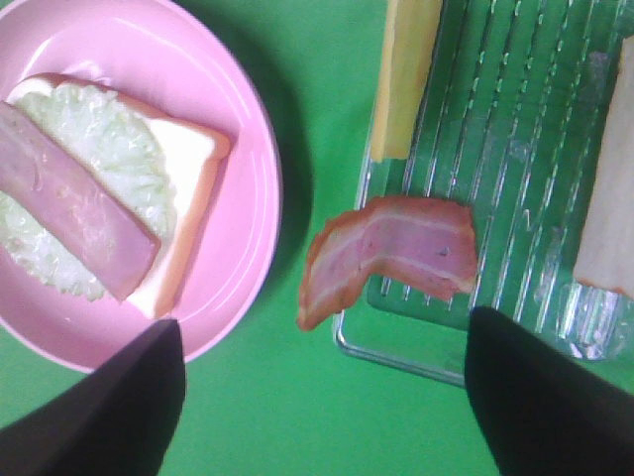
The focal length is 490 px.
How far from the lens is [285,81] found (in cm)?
26.5

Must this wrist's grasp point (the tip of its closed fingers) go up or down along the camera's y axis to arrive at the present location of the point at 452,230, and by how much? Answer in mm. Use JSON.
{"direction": "up", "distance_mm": 26}

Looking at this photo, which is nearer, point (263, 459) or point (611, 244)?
point (611, 244)

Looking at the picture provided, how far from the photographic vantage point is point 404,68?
211 mm

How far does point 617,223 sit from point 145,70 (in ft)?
0.803

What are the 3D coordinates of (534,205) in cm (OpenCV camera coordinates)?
(10.6, -0.7, 24.3)

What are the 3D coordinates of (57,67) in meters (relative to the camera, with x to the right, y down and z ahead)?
(-0.149, -0.088, 0.288)

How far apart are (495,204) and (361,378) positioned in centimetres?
11.9

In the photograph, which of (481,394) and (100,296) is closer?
(481,394)

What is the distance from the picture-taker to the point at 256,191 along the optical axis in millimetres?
268

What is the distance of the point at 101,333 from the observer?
297 millimetres

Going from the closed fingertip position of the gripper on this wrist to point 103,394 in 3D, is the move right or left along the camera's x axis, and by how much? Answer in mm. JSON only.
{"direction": "left", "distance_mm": 36}

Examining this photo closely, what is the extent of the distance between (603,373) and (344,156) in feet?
0.552

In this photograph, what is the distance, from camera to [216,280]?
11.10 inches

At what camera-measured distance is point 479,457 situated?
267 millimetres

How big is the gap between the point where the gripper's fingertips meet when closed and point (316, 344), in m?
0.165

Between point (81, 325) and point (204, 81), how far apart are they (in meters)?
0.163

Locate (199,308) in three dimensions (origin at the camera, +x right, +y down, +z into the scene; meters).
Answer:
(-0.068, 0.051, 0.286)

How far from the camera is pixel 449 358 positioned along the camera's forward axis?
0.264 metres

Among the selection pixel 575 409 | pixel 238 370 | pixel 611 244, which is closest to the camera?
pixel 575 409

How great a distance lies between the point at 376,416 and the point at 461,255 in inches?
4.09

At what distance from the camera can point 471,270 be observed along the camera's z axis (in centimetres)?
25.0

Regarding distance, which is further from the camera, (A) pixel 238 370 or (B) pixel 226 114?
(A) pixel 238 370

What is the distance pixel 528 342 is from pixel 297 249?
0.184 metres

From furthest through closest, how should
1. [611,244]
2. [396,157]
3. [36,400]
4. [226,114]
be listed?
[36,400]
[226,114]
[396,157]
[611,244]

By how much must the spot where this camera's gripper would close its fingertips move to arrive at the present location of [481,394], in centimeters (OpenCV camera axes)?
(3.6, 0.7, -1.1)

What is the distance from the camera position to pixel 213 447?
1.001 feet
